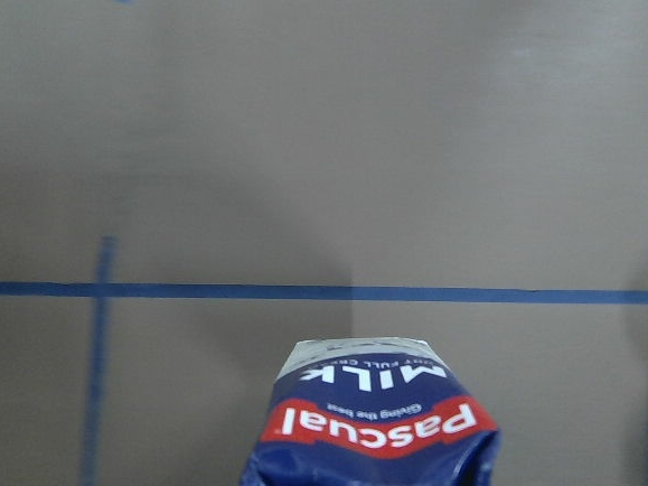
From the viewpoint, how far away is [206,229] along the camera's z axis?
0.37 m

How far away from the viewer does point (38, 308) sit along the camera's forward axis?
368 mm

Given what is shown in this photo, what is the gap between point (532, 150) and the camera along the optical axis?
0.37 m

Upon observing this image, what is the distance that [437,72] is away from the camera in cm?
37.5

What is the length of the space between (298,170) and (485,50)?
16.0 centimetres

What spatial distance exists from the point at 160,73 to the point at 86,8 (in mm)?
70

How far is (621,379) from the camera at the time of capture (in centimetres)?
36.9

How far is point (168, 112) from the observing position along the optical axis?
0.37 metres

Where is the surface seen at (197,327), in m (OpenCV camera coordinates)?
(-0.088, 0.059, 0.365)

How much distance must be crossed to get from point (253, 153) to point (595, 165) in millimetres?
247

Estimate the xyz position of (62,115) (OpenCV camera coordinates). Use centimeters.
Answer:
(-18.4, -8.9, 37.3)

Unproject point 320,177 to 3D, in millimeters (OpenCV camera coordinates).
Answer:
(-2, -46, 371)

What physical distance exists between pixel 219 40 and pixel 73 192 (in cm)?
14.8

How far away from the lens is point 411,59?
0.38m

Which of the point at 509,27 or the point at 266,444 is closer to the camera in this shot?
the point at 266,444

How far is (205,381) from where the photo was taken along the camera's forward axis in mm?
364

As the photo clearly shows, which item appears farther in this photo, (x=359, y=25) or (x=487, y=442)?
(x=359, y=25)

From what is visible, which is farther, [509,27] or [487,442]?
[509,27]

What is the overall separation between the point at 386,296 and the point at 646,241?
194 millimetres

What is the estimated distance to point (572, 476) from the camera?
1.196ft

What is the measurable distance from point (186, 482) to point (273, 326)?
4.85 inches
